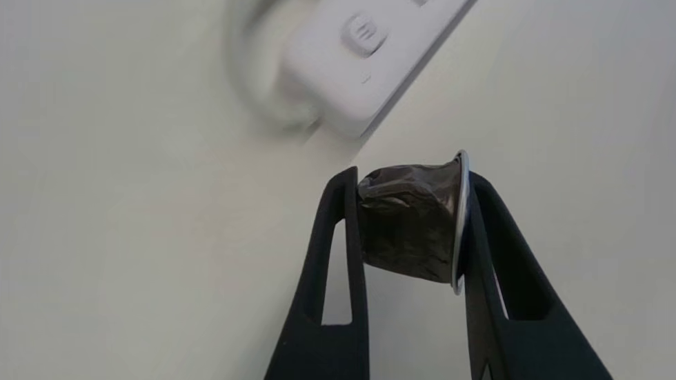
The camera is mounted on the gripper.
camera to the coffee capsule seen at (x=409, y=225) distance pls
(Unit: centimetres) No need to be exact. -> approx. 10 centimetres
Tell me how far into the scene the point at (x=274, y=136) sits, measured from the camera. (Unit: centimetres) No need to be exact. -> approx. 21 centimetres
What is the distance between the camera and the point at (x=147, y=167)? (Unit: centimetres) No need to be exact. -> approx. 20 centimetres
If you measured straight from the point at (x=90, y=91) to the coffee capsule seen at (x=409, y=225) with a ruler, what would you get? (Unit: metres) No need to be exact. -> approx. 0.17 metres
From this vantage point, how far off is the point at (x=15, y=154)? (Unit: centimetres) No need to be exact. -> approx. 19 centimetres
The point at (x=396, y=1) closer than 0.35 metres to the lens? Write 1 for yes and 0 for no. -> 1
